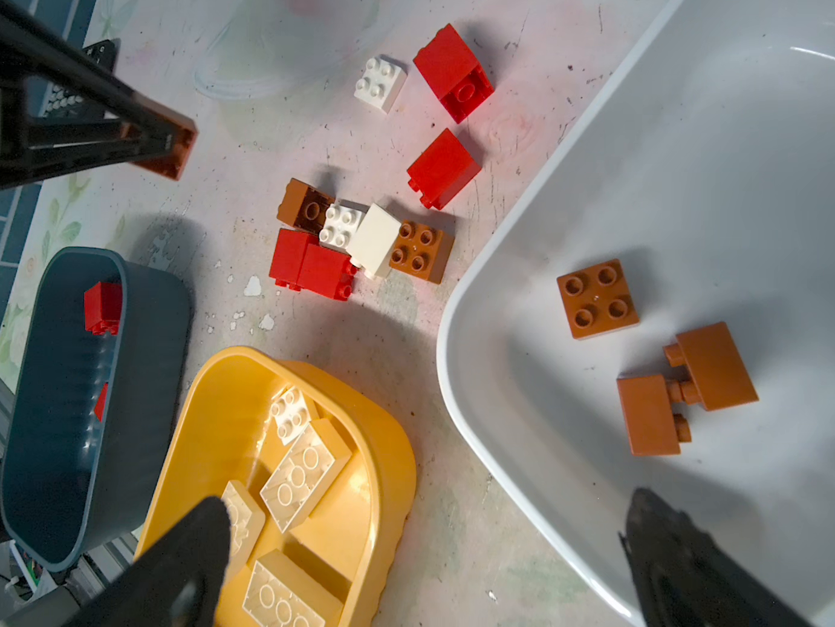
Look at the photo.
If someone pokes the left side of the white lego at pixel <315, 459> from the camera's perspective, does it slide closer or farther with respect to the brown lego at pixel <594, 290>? Closer
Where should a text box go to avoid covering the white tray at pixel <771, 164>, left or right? Left
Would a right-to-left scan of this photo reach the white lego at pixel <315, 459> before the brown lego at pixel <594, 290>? No
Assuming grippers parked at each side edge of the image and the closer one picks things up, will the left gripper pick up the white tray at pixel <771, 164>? No
